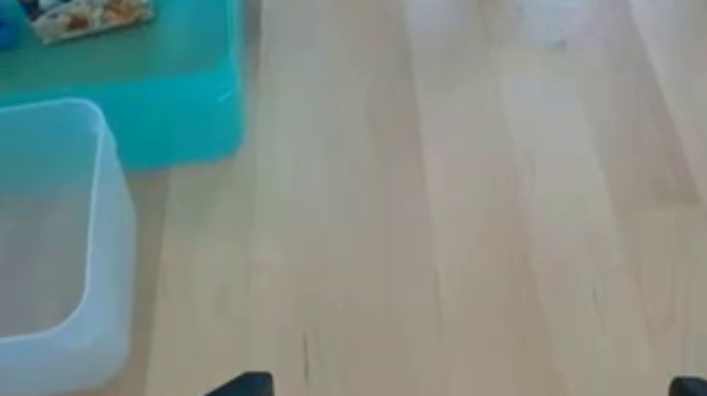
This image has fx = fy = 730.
* **the spot at <669, 46> distance to camera (meters):** 0.441
* **depth of the spot at <602, 331> (meters):** 0.329
* **lens-to-spot at <543, 381> distance (meters):** 0.317
* **the spot at <656, 127> depth value (meters):** 0.403
* **more distant: the spot at <77, 55> or the spot at <345, 232>:** spot at <77, 55>
* **the spot at <109, 394> depth from viewpoint (meters):** 0.332
* **the spot at <669, 46> → the spot at <77, 55> length (meters):** 0.364
* **straight-line distance the spot at <345, 232> to the spot at <656, 127> (meters):** 0.185
